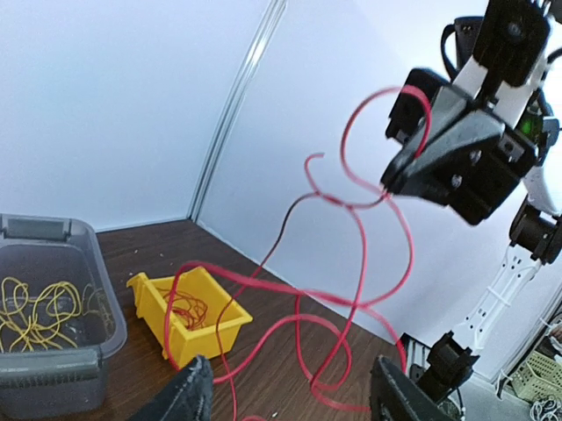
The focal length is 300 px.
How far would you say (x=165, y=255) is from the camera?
2.005 feet

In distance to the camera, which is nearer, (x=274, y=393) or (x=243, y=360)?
(x=274, y=393)

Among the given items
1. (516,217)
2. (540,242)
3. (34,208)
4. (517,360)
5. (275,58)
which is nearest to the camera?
(540,242)

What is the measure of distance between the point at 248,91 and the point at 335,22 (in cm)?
31.9

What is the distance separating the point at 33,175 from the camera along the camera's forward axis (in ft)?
1.334

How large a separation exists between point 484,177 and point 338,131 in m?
0.583

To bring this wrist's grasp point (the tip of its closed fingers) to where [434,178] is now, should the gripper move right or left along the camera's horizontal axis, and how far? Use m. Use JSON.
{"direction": "right", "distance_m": 0.086}

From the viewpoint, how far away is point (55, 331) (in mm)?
294

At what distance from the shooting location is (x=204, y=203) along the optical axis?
2.928 ft

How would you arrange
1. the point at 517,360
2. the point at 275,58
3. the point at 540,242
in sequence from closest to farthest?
the point at 540,242 → the point at 517,360 → the point at 275,58

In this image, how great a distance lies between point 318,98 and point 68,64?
0.581 metres

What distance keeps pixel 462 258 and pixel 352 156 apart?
0.366m

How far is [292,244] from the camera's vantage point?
78.7 cm

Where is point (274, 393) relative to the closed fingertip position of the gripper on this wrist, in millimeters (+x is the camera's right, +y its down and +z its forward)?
(-22, 204, 292)

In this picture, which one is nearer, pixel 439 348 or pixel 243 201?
pixel 439 348

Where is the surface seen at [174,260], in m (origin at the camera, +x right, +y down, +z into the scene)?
(-0.249, 0.092, 0.609)

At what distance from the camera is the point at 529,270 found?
35.8 centimetres

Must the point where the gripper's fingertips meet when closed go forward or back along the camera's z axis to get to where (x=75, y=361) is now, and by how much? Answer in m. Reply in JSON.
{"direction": "forward", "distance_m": 0.073}

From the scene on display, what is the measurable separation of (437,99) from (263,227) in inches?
27.44

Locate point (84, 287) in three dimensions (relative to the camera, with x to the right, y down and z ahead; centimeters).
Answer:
(-27.1, 9.1, 32.2)

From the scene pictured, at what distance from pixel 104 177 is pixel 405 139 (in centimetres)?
61.1

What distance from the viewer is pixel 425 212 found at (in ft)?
2.112

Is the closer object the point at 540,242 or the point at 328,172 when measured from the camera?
the point at 540,242

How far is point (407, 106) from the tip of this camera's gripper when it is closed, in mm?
183

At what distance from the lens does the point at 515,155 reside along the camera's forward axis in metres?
0.144

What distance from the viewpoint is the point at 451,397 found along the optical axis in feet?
1.565

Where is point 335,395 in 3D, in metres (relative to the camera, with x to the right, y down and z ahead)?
(0.076, 0.288, 0.422)
